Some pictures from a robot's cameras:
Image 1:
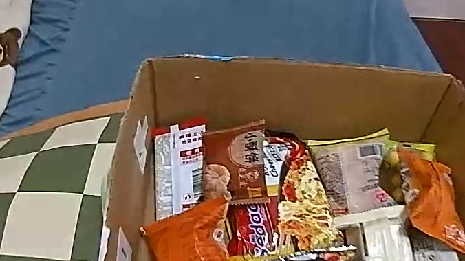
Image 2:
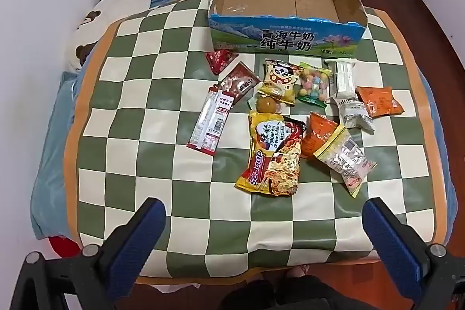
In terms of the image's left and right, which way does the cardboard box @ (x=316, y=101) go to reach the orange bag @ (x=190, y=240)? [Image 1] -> left
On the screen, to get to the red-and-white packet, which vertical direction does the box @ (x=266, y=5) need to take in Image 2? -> down
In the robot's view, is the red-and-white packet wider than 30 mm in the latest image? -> yes
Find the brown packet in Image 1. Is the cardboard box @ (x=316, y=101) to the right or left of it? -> right
